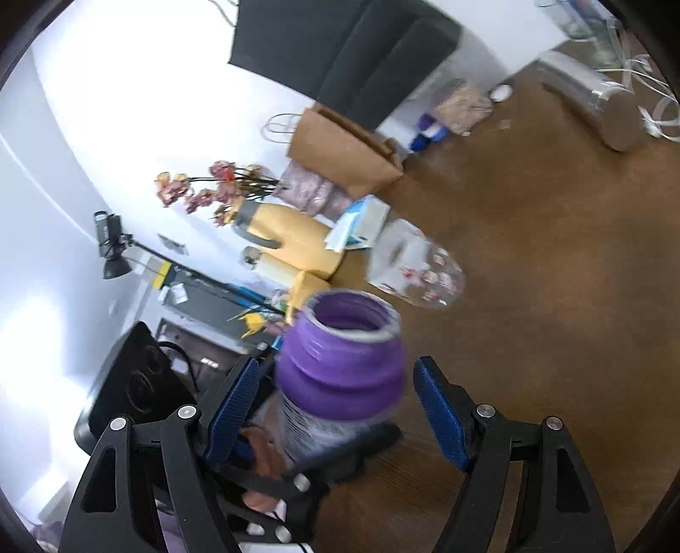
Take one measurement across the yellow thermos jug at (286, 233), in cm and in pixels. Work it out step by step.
Actual span: about 13.0 cm
Endpoints: (275, 257), (298, 211)
Span in pixels = sqrt((298 - 275)^2 + (257 - 211)^2) = 51 px
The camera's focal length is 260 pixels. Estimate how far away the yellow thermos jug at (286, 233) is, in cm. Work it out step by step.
Distance = focal length * actual span / span in pixels = 260 * 13.0 / 51 = 66.3 cm
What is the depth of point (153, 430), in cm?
6.3
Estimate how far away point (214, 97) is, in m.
0.506
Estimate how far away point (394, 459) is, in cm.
22.7
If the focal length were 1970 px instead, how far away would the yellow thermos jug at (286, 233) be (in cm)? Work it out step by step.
Distance = focal length * actual span / span in pixels = 1970 * 13.0 / 51 = 502.2 cm
